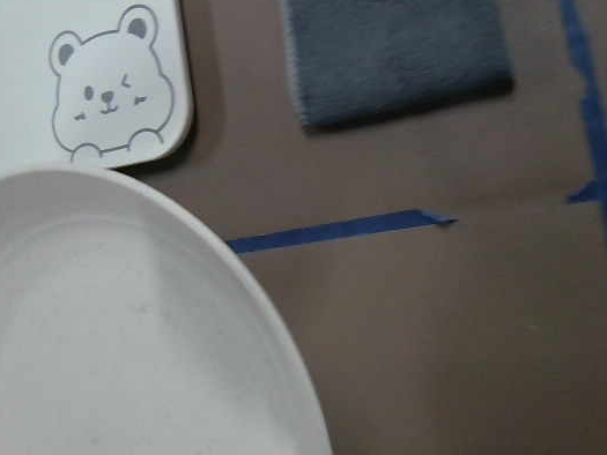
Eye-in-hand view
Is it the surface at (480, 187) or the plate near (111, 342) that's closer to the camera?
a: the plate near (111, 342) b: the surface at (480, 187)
a
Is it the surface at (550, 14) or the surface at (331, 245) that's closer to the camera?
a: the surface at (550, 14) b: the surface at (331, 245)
a
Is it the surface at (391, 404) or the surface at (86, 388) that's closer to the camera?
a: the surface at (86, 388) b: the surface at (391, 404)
a
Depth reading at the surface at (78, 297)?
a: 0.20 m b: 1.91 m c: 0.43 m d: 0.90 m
a
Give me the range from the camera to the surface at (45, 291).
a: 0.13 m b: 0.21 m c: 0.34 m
b
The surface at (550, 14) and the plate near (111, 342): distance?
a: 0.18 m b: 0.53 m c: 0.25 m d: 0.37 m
c
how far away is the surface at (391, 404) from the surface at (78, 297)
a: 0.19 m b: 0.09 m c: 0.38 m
a
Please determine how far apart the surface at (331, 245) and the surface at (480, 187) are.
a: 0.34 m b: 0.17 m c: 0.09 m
c
